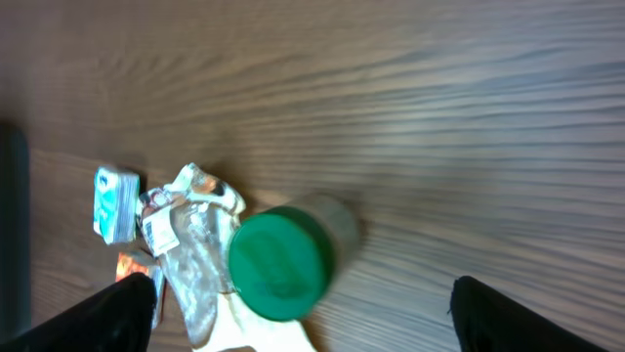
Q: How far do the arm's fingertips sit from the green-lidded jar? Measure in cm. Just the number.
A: 8
